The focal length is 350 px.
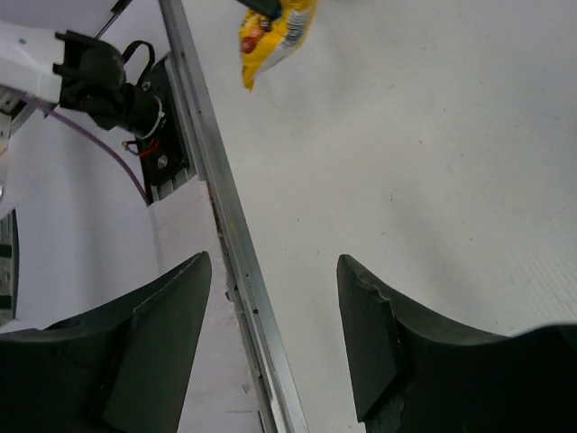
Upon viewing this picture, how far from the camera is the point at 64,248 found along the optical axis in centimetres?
61.2

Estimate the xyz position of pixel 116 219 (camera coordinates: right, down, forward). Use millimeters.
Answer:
(-267, -3, 545)

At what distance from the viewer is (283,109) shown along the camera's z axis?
1.341 ft

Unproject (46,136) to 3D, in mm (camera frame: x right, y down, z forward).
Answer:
(-515, -181, 742)

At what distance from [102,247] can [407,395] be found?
1.906 feet

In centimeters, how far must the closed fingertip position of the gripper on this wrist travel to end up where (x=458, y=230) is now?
19.9

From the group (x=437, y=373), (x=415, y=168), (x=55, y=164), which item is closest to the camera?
(x=437, y=373)

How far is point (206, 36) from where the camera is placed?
0.513m

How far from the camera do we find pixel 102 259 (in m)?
0.545

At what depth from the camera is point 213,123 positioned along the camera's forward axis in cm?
47.4

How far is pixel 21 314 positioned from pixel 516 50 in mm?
834

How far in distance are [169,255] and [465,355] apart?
454mm

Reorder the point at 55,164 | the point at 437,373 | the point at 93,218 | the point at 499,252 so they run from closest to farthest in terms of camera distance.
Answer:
the point at 437,373
the point at 499,252
the point at 93,218
the point at 55,164

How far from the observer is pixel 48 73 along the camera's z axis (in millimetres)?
374

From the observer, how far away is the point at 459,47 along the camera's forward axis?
315 millimetres

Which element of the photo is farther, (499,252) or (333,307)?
(333,307)

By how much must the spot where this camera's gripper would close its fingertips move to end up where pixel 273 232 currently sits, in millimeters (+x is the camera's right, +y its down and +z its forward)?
(-10, -5, 232)

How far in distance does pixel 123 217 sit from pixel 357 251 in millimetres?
381

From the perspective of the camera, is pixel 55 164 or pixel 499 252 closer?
pixel 499 252

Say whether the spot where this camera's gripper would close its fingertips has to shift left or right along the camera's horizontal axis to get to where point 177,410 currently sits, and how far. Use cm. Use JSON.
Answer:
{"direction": "left", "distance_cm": 2.7}

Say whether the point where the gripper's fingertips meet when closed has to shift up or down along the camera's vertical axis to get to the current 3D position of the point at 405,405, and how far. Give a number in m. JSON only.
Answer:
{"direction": "down", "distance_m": 0.018}

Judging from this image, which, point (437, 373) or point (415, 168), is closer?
point (437, 373)

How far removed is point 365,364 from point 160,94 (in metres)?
0.541

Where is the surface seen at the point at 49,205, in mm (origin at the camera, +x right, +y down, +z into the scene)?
(-462, -32, 673)

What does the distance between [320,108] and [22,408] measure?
1.217ft

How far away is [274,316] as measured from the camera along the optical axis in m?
0.361

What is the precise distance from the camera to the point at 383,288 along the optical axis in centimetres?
10.4
